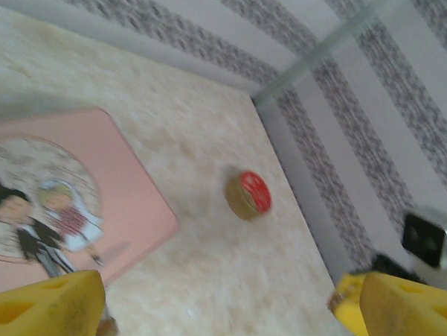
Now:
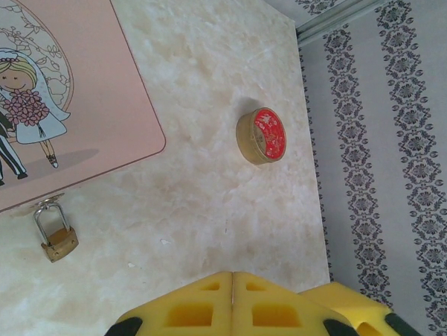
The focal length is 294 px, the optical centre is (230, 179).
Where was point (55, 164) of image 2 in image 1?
[100, 262]
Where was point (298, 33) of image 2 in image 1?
[254, 101]
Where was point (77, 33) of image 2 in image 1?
[95, 153]
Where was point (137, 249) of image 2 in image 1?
[168, 325]
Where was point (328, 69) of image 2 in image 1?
[287, 124]
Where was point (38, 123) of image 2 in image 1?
[81, 232]
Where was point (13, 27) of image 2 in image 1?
[50, 161]
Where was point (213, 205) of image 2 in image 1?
[223, 268]
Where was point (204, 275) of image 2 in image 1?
[232, 335]
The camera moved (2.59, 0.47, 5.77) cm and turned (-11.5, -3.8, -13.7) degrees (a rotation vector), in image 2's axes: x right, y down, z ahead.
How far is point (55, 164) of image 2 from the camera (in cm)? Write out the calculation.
In image 1: (100, 262)
Lens distortion: small
With the camera's turn undone = (100, 262) rotated by (11.5, 3.8, 13.7) degrees = (117, 171)
Shift in x = 117 - 55 = 62 px
Pixels from centre = 117 - 230 = -113 px
Depth = (focal length * move right - pixels from centre * move ahead) / shift = (294 * 2.59 - (-113) * 5.77) / 62 = (761.46 - (-652.01)) / 62 = 1413.47 / 62 = 22.8 cm
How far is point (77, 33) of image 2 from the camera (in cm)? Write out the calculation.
In image 1: (95, 153)
Lens distortion: small
With the camera's turn undone = (95, 153) rotated by (11.5, 3.8, 13.7) degrees = (129, 63)
Shift in x = 129 - 77 = 52 px
Pixels from centre = 129 - 230 = -101 px
Depth = (focal length * move right - pixels from centre * move ahead) / shift = (294 * 2.59 - (-101) * 5.77) / 52 = (761.46 - (-582.77)) / 52 = 1344.23 / 52 = 25.9 cm
